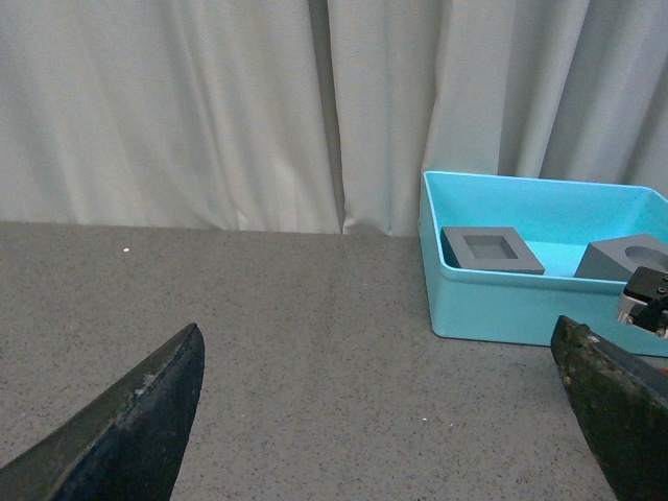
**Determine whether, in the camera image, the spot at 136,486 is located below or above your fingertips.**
Below.

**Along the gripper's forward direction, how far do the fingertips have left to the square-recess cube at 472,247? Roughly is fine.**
355 millimetres.

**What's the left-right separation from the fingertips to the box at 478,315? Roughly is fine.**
Right by 145 millimetres.

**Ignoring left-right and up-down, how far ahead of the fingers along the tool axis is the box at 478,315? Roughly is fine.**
273 millimetres.

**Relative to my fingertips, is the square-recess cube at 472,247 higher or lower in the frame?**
Higher.

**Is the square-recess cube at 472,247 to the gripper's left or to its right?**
Right.

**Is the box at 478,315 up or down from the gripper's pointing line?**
Down.

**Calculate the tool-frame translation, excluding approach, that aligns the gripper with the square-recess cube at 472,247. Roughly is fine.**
Right by 156 millimetres, down by 171 millimetres.

